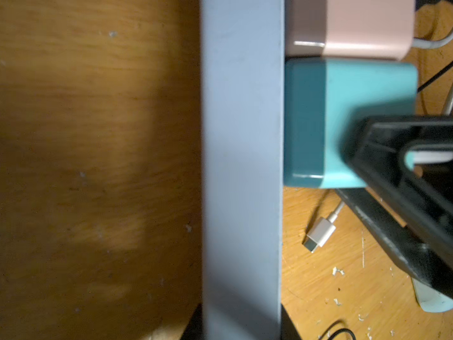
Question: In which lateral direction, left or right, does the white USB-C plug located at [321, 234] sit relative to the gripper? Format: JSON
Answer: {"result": "right"}

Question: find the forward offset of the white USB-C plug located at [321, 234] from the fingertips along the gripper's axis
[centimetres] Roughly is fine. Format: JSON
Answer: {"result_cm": 6}

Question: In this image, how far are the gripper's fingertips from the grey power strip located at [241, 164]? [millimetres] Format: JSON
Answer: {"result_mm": 65}

